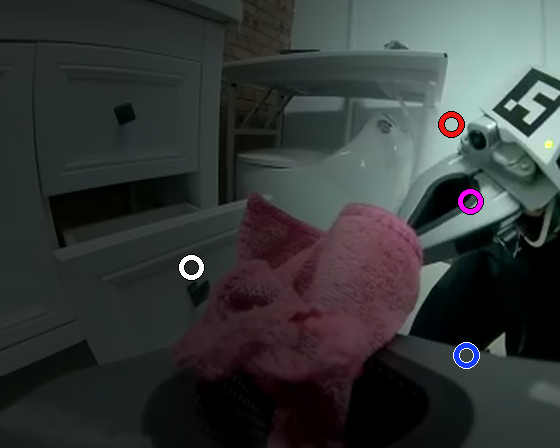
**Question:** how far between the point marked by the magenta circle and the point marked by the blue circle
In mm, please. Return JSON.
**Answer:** {"estimate_mm": 150}

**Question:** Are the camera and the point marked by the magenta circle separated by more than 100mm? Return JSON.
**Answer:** {"estimate": true}

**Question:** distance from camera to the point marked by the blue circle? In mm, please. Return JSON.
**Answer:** {"estimate_mm": 60}

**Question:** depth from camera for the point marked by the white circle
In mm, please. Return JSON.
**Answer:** {"estimate_mm": 299}

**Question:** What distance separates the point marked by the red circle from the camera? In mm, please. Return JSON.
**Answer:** {"estimate_mm": 880}

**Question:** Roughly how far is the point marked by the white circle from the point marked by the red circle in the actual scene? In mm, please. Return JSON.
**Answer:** {"estimate_mm": 1158}

